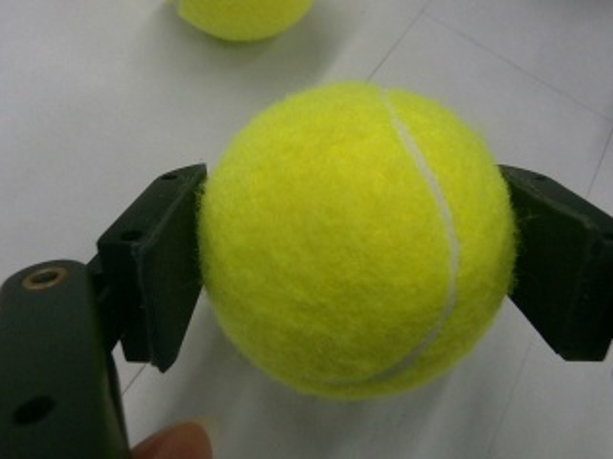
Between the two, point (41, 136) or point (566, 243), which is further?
point (41, 136)

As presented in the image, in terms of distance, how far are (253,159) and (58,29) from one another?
0.388 feet

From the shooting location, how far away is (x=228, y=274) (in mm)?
83

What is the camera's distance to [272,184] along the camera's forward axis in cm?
7.7

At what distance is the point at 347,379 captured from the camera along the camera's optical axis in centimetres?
8.0

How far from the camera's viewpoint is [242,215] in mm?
80

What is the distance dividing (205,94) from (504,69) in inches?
4.79

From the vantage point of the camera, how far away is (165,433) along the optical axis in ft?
0.35

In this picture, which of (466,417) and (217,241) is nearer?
(217,241)

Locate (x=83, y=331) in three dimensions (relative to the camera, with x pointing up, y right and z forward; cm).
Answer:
(-1.5, -3.2, 6.1)

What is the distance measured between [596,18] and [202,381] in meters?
0.23

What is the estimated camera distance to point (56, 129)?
5.29 inches

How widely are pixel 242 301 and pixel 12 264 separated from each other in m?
0.08

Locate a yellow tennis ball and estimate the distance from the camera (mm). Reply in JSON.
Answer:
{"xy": [357, 238], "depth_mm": 72}

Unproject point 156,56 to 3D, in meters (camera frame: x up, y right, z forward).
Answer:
(0.062, -0.054, 0.150)

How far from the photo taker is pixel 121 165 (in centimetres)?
13.2

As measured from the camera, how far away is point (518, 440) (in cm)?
11.5

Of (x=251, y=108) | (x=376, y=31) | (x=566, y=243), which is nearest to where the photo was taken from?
(x=566, y=243)
